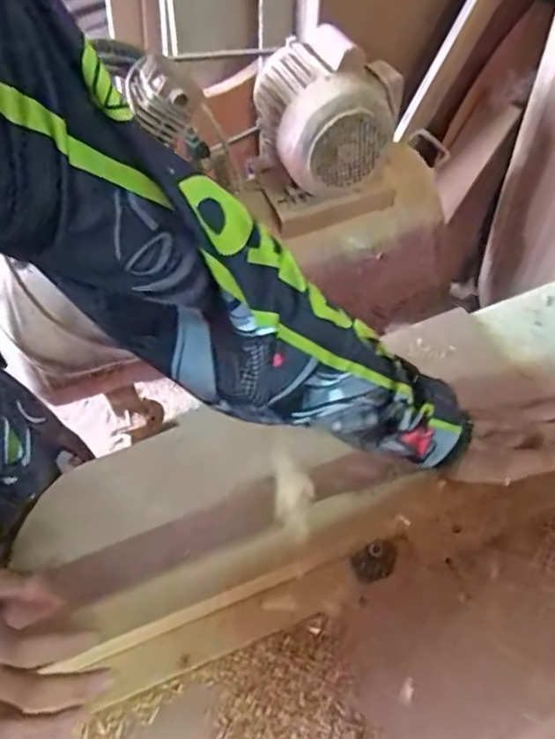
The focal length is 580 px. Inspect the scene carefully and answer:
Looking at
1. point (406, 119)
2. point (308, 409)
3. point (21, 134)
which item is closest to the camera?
point (21, 134)

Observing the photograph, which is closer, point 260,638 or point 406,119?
point 260,638

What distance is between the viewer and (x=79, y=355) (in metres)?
1.083

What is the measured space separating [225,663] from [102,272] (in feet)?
1.086

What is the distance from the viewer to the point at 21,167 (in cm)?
26.2

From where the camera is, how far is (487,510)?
52.7cm

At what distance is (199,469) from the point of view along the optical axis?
63.2 centimetres

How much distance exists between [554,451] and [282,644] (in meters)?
0.268

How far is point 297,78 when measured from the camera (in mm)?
982

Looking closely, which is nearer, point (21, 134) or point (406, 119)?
point (21, 134)

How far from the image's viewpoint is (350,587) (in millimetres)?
500

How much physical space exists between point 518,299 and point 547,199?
0.821m

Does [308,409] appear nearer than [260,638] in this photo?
Yes

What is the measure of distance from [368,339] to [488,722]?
0.295m

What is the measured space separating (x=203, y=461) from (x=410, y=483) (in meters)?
0.227

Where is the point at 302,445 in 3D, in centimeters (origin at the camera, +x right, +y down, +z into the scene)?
(2.6, 8.0, 61.0)

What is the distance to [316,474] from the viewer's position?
22.52 inches

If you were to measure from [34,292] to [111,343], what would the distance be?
0.158 m

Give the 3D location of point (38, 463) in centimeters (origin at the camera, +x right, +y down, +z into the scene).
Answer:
(-23.1, 9.1, 56.1)

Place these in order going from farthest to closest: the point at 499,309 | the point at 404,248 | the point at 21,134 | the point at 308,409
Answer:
the point at 404,248 → the point at 499,309 → the point at 308,409 → the point at 21,134

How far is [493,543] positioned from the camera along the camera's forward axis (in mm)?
515

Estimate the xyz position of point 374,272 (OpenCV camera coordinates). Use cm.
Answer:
(21.6, -21.5, 128.6)

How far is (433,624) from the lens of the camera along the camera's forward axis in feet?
1.573
